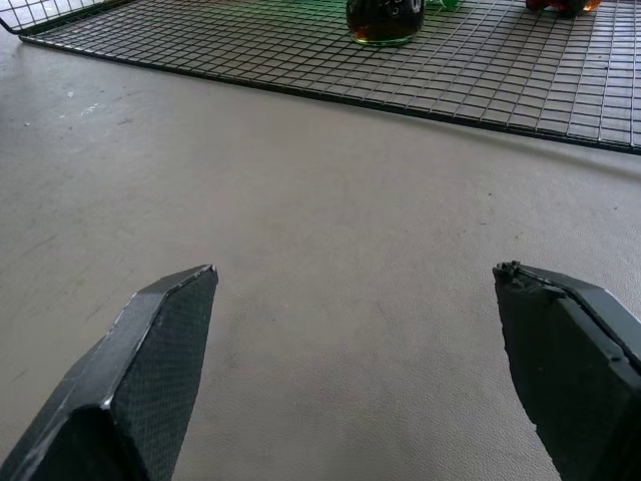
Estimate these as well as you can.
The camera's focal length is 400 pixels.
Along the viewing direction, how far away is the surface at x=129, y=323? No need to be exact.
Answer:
7 centimeters.
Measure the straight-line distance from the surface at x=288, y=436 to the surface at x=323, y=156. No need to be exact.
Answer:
13 centimeters.
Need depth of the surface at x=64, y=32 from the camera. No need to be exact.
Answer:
36 centimeters.
